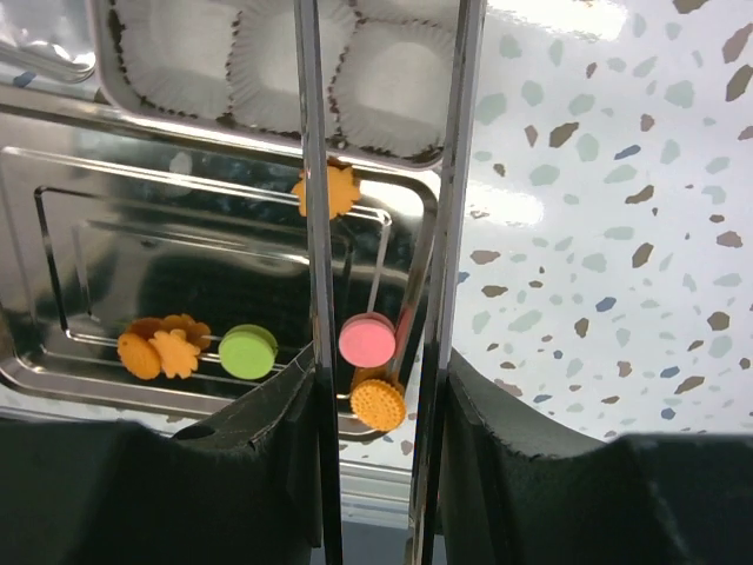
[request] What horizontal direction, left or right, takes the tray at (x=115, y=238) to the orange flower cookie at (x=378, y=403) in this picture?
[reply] right
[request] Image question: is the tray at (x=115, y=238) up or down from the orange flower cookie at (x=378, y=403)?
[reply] up
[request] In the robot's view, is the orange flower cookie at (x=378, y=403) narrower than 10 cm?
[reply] yes
